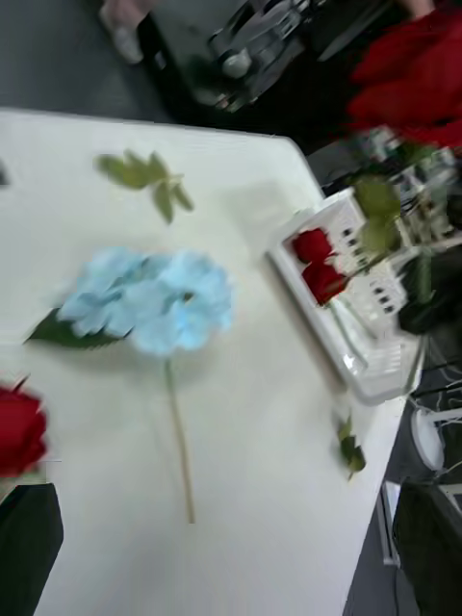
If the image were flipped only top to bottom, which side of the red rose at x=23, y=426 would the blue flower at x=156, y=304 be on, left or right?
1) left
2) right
2
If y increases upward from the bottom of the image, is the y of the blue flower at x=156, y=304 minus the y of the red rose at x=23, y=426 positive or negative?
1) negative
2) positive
2
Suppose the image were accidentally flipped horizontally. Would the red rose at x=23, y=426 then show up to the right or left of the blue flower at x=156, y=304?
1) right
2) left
1
